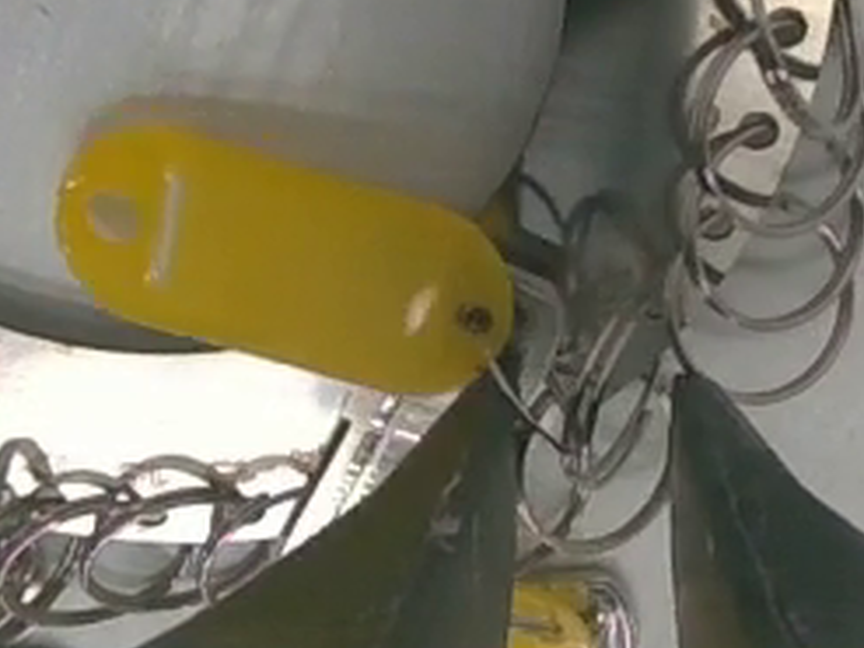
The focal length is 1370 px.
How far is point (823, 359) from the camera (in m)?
0.161
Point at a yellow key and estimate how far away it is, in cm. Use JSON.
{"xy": [547, 646], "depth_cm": 17.2}
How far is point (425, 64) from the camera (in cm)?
14.1
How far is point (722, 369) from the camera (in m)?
0.162
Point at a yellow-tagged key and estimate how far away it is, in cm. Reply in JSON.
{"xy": [222, 243], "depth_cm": 14.3}
